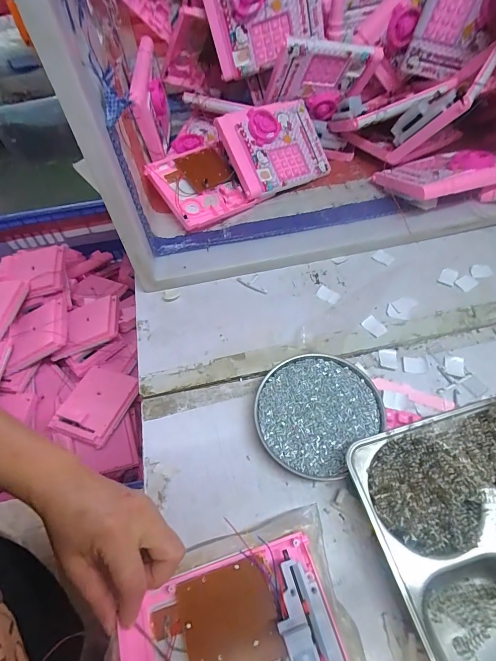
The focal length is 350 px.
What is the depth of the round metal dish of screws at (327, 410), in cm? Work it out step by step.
Endpoints: (253, 416), (385, 416)
Actual size ≈ 14.6 cm
Size in the image = 385 - 253 = 132 px
Depth = focal length · actual size / size in the image = 350 · 14.6 / 132 = 38.7 cm
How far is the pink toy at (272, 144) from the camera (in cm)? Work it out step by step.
Endpoints: (252, 106), (286, 190)
Actual size ≈ 14.4 cm
Size in the image = √((286 - 252)² + (190 - 106)²) = 91 px
Depth = focal length · actual size / size in the image = 350 · 14.4 / 91 = 55.4 cm
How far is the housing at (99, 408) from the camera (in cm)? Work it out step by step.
Endpoints: (118, 371), (74, 438)
Actual size ≈ 17.0 cm
Size in the image = √((118 - 74)² + (438 - 371)²) = 80 px
Depth = focal length · actual size / size in the image = 350 · 17.0 / 80 = 74.4 cm
